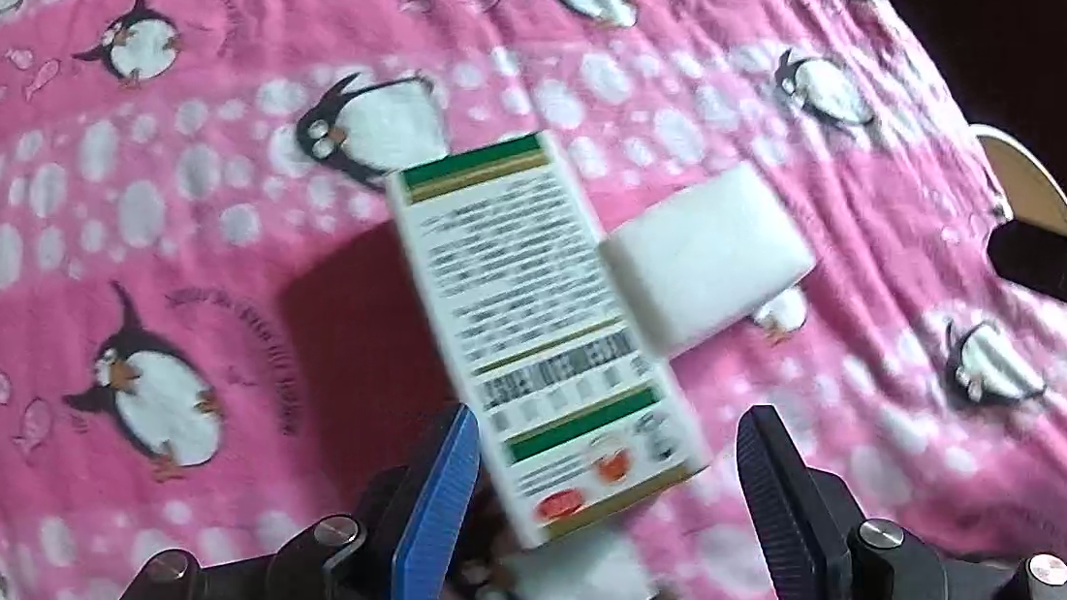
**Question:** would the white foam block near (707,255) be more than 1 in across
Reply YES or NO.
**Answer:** YES

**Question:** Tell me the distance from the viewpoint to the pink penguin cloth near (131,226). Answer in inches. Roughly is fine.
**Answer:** 6 in

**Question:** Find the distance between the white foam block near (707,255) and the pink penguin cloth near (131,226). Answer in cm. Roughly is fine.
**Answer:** 18 cm

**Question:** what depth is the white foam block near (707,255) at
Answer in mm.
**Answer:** 163 mm

